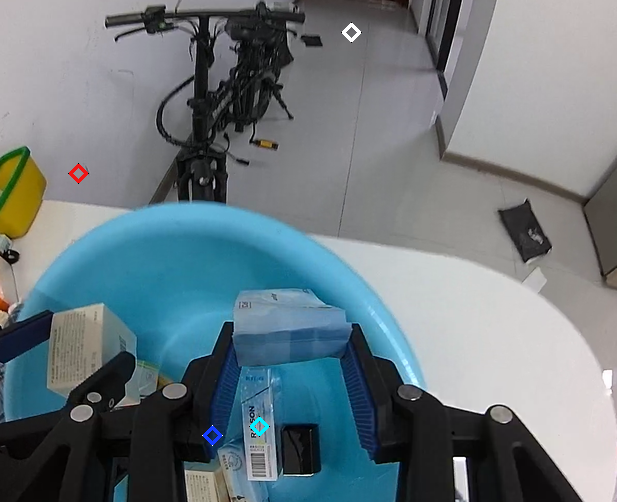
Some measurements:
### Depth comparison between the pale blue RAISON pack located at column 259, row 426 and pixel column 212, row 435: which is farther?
The pale blue RAISON pack located at column 259, row 426

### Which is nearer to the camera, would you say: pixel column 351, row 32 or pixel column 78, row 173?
Pixel column 78, row 173

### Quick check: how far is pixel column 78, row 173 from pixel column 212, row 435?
1.02 m

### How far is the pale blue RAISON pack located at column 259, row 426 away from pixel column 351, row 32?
2.83 m

